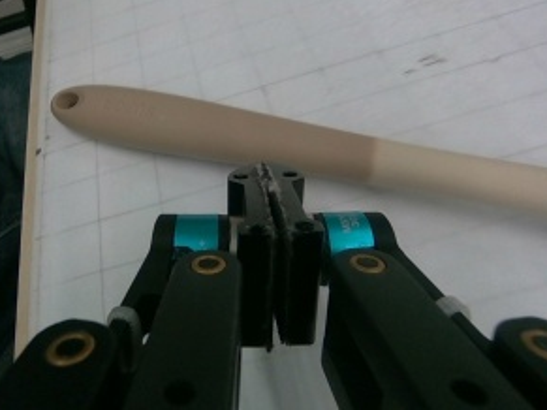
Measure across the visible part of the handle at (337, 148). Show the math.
Physical size: about 1.3 cm
Edge pixels: (333, 177), (341, 131)
Apparent size = sqrt((341 - 333)^2 + (177 - 131)^2) = 47 px
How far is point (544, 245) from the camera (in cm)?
11.4
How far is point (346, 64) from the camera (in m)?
0.162
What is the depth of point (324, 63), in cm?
16.5
